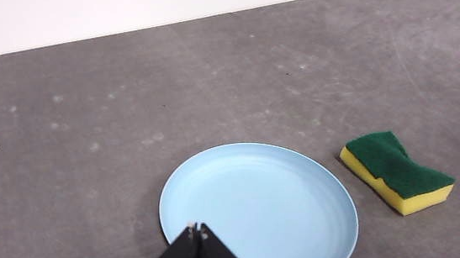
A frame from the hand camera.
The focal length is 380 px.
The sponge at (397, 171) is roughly 59mm across.
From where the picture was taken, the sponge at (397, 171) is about 434mm away.
